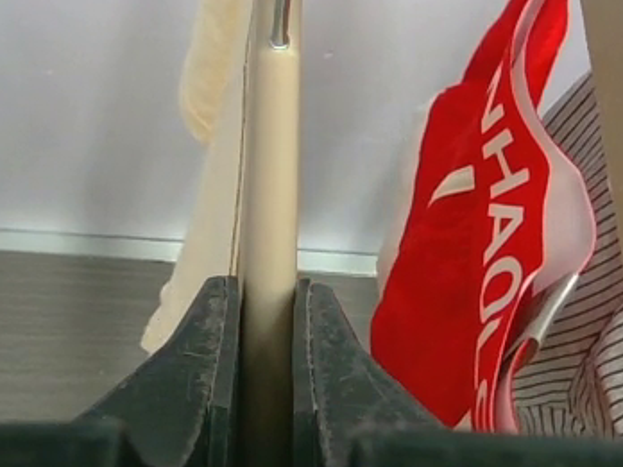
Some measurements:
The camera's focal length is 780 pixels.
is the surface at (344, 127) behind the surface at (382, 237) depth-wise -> no
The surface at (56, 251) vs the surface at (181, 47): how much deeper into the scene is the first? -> 0.147 m
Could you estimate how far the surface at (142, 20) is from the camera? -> 0.504 m
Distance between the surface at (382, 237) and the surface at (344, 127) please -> 0.158 m
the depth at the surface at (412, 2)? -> 0.508 m
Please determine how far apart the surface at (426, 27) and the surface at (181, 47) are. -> 0.168 m
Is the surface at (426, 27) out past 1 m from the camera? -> no
